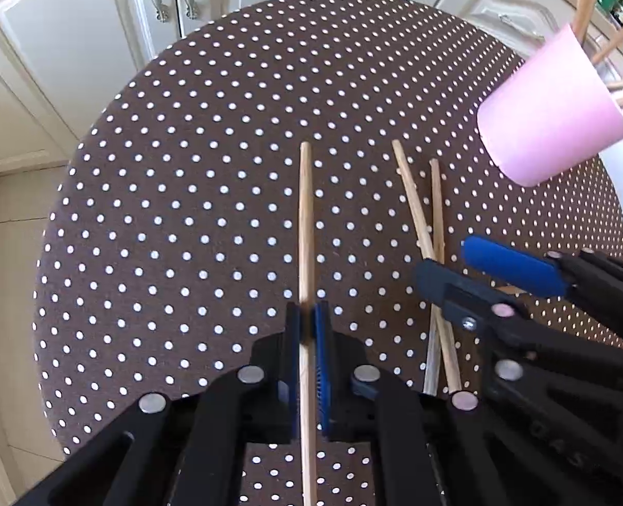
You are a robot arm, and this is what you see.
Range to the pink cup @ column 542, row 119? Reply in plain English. The z-distance from the camera to the pink cup @ column 542, row 119 is 144 millimeters.
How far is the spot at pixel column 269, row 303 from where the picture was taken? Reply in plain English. The camera depth at the spot at pixel column 269, row 303 is 148 millimeters.
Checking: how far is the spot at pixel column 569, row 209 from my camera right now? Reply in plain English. The estimated depth of the spot at pixel column 569, row 209 from the camera is 214 millimeters.
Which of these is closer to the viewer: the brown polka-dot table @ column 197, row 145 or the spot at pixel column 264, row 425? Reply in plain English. Looking at the brown polka-dot table @ column 197, row 145 and the spot at pixel column 264, row 425, the camera sits closer to the spot at pixel column 264, row 425.
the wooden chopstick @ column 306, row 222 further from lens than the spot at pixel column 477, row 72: no
